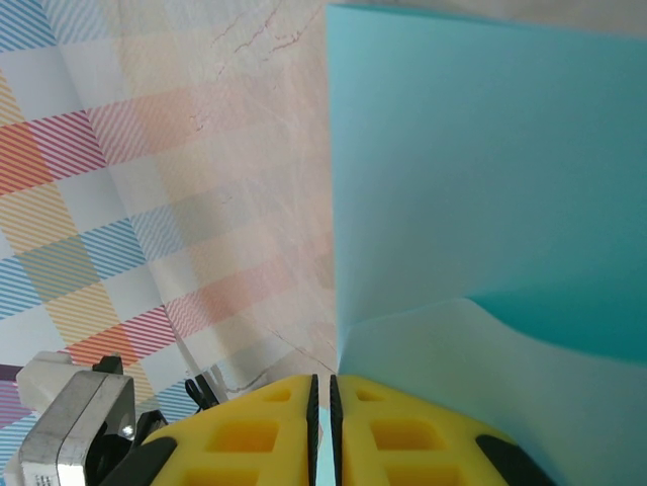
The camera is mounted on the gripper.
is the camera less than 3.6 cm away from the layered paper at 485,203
No.
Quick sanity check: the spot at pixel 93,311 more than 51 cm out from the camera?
Yes.
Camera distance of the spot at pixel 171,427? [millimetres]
~66 mm.
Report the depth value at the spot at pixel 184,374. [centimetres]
~78.8 cm.
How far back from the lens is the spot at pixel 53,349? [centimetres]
~64.5 cm.
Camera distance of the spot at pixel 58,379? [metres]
~0.167 m.
